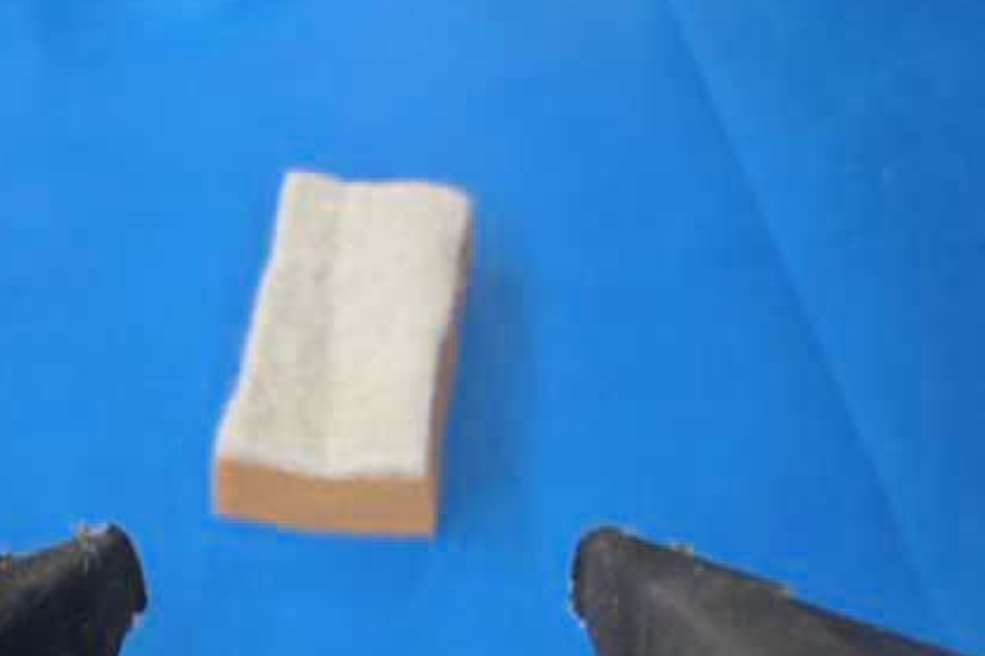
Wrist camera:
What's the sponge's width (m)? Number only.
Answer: 0.06
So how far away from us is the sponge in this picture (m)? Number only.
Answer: 0.41
